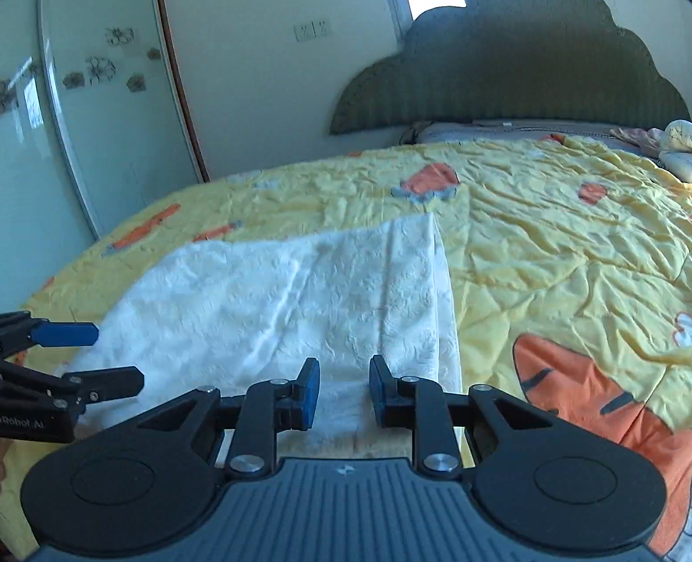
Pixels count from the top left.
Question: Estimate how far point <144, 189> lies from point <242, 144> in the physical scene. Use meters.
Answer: I'd say 0.571 meters.

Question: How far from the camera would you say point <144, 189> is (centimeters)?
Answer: Estimated at 120.7 centimeters.

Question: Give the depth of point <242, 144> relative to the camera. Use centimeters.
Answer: About 154.8 centimeters.

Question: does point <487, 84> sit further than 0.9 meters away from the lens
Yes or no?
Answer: Yes

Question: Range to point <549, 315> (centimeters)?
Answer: About 20.7 centimeters.

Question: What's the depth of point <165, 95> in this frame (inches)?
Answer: Point <165, 95> sits about 51.0 inches away.

